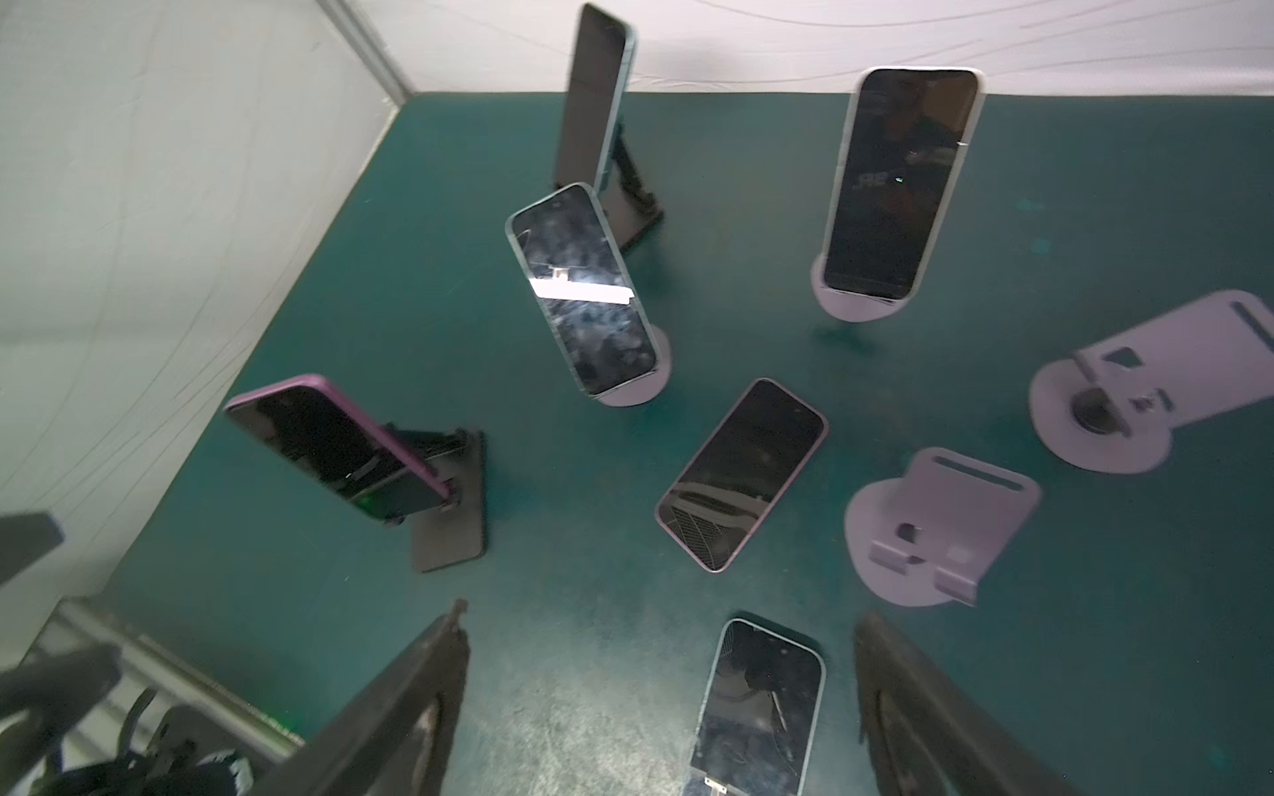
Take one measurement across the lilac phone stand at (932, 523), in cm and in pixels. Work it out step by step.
Physical size ≈ 9.7 cm
Edges: (869, 484), (993, 561)
Size in pixels = √((993 − 869)² + (561 − 484)²) = 146 px
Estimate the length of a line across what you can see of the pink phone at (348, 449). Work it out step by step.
Physical size ≈ 14.6 cm
Edges: (262, 388), (430, 507)
Size in pixels = √((430 − 262)² + (507 − 388)²) = 206 px
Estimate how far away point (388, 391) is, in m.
0.490
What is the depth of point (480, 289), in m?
0.516
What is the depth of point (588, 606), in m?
0.360
